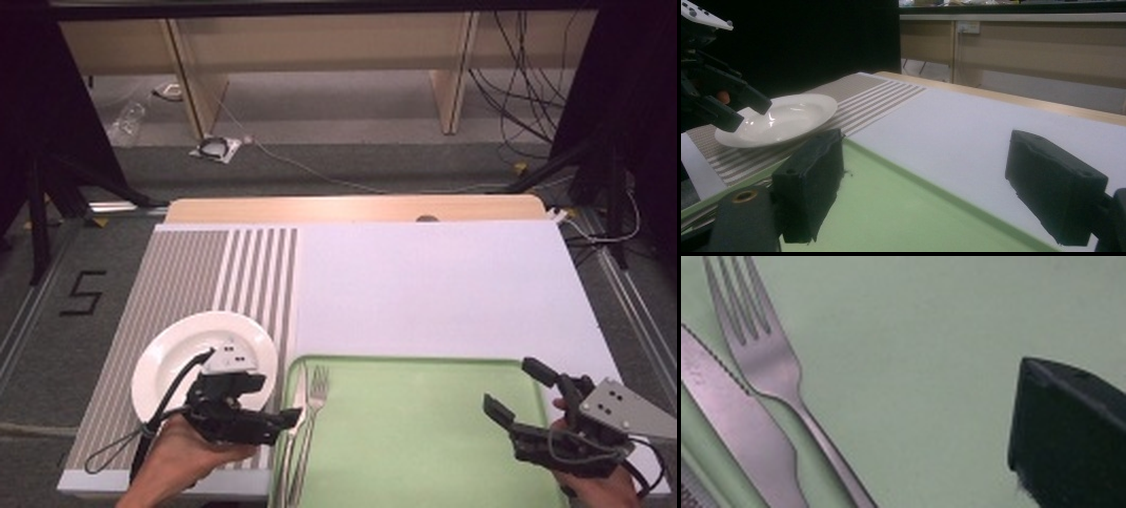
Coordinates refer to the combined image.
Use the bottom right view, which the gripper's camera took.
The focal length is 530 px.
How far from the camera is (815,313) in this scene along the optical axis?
22.2cm

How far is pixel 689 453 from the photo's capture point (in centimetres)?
17.2

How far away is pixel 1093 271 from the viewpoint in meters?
0.29

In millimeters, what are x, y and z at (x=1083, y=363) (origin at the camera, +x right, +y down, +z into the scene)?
(81, -9, 267)

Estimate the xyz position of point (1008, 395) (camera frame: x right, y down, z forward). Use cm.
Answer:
(4.4, 0.5, 24.4)

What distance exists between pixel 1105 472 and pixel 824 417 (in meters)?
0.13

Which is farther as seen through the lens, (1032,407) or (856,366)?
(856,366)

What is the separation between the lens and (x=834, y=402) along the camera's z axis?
8.27 inches

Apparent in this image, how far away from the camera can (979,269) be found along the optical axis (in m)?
0.27

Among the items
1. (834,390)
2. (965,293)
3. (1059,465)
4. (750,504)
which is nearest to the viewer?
(1059,465)

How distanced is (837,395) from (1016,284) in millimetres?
114

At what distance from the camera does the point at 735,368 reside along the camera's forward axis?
0.656 ft

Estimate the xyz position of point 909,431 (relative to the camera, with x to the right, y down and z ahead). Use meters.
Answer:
(0.001, 0.020, 0.218)

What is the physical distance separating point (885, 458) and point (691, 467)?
2.94 inches

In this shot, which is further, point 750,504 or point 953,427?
point 953,427

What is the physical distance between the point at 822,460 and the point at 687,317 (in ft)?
0.26

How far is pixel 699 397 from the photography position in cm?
18.6

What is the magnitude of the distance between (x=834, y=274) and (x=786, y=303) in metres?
0.03

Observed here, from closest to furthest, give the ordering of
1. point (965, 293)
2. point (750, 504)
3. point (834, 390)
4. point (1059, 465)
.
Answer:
1. point (1059, 465)
2. point (750, 504)
3. point (834, 390)
4. point (965, 293)

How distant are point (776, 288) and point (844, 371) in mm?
47

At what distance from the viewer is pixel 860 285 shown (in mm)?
237

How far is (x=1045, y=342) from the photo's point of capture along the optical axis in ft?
0.86

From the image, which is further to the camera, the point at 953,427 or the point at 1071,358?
the point at 1071,358
